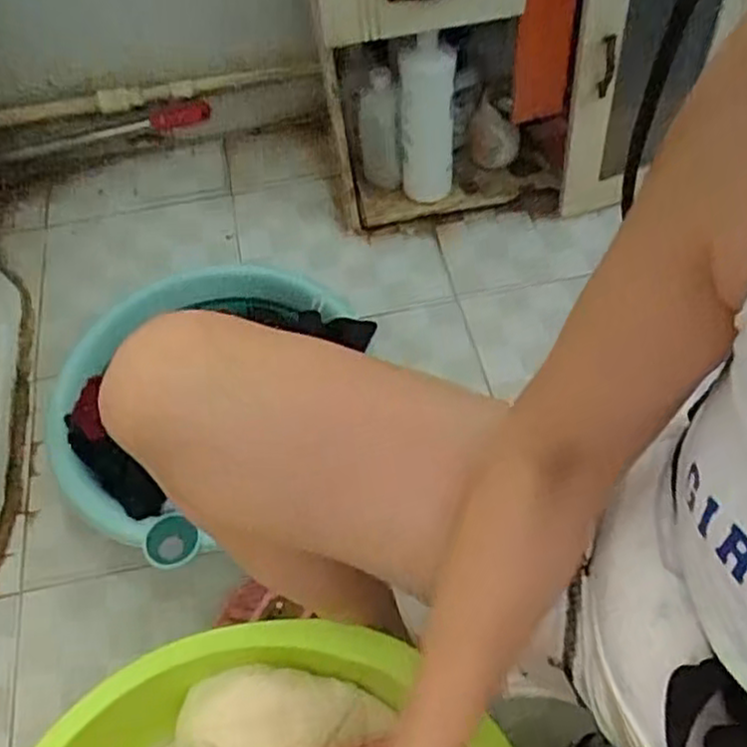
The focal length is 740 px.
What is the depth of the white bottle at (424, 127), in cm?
99.2
